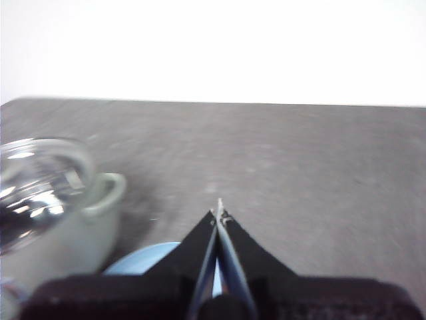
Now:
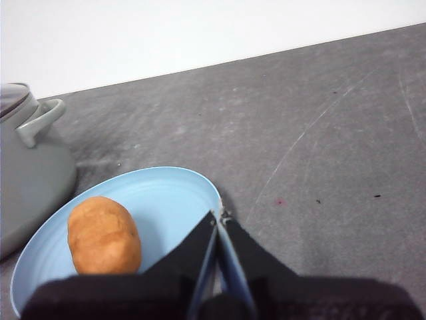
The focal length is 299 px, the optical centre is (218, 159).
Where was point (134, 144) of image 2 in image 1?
[168, 194]
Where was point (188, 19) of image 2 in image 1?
[231, 58]
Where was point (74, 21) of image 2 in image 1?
[122, 39]
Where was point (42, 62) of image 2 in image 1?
[85, 68]
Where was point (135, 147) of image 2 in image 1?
[168, 198]
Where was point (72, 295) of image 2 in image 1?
on the gripper
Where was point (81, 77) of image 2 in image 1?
[120, 88]
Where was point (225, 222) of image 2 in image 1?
on the gripper
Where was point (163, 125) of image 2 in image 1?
[196, 176]
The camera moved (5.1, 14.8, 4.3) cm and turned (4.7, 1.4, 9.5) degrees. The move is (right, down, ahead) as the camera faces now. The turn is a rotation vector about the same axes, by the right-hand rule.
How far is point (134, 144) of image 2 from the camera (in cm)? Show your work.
In image 1: (168, 194)
Lens distortion: small
With the camera's turn undone = (168, 194) rotated by (-4.7, -1.4, -9.5) degrees = (168, 228)
Parallax in y = 228 - 144 = 84 px
Pixels from centre = 228 - 159 = 69 px
Depth = (focal length * move down - pixels from centre * move ahead) / parallax = (299 * 14.8 - 69 * 4.3) / 84 = (4425.2 - 296.7) / 84 = 4128.5 / 84 = 49.1 cm
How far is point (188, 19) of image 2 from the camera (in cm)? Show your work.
In image 1: (231, 58)
Lens distortion: small
With the camera's turn undone = (231, 58) rotated by (-4.7, -1.4, -9.5) degrees = (209, 84)
Parallax in y = 84 - 19 = 65 px
Pixels from centre = 84 - 159 = -75 px
Depth = (focal length * move down - pixels from centre * move ahead) / parallax = (299 * 14.8 - (-75) * 4.3) / 65 = (4425.2 - (-322.5)) / 65 = 4747.7 / 65 = 73.0 cm
